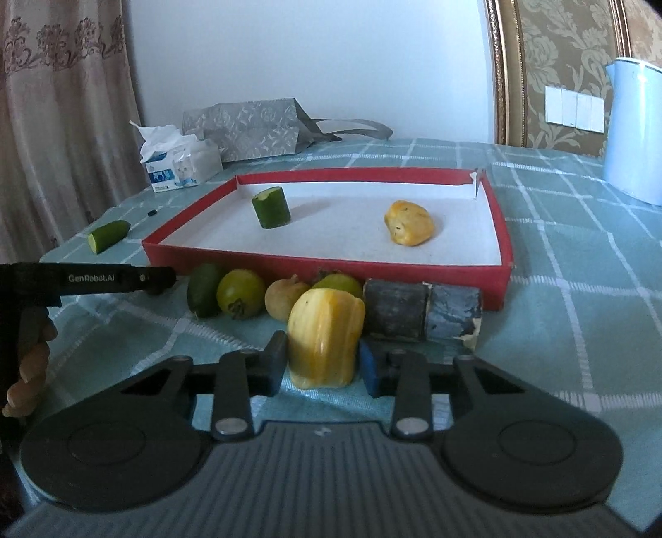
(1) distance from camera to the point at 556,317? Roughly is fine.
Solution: 16 cm
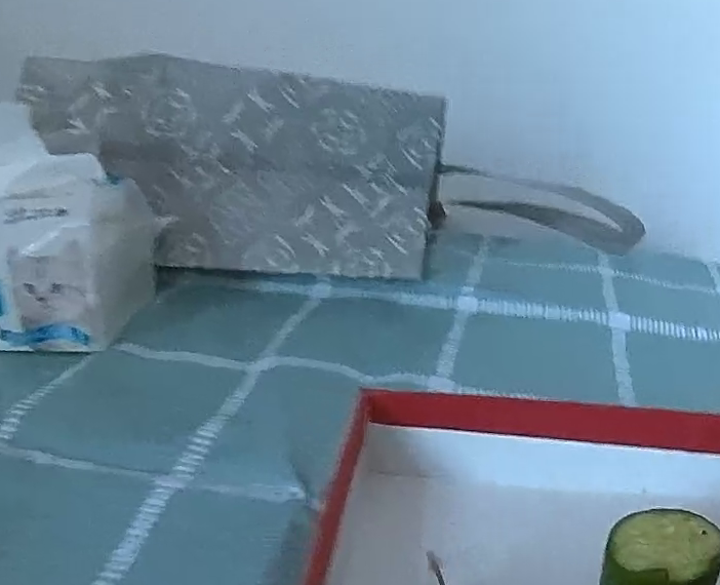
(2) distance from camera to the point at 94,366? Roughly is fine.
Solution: 38 cm
